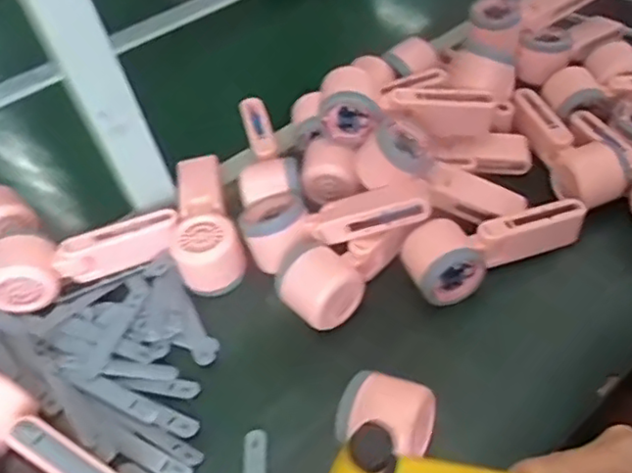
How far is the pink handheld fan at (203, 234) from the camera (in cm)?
60.4
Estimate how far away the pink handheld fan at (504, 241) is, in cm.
57.7
